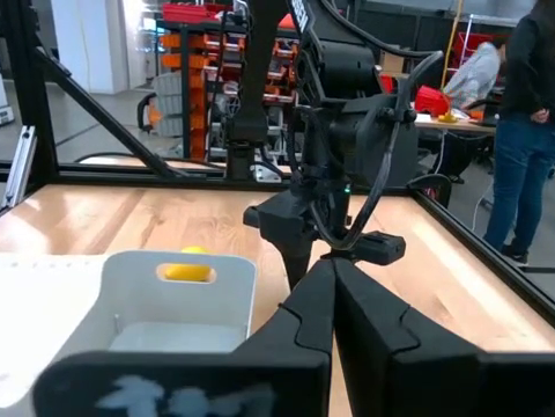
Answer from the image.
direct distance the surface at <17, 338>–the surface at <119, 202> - 0.33 meters
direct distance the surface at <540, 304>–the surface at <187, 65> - 2.13 meters
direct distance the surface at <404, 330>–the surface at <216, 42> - 2.22 meters
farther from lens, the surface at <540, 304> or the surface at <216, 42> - The surface at <216, 42>
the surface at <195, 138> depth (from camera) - 2.40 meters
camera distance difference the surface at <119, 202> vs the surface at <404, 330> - 0.58 meters
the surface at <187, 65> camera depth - 2.14 meters
